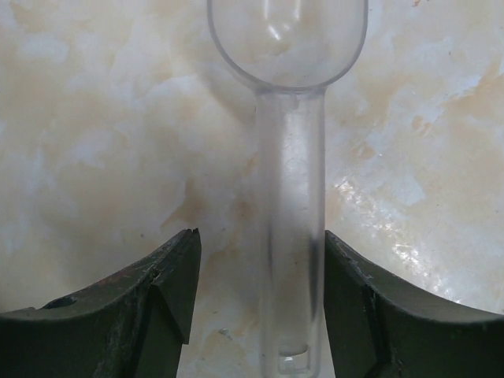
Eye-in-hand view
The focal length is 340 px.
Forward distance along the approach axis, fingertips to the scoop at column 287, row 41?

Along the gripper's pointing direction, the scoop at column 287, row 41 lies ahead of the fingertips by 8 cm.

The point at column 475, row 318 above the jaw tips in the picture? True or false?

False.

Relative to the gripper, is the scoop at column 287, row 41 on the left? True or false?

false

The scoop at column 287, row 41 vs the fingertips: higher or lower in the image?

The scoop at column 287, row 41 is higher in the image.

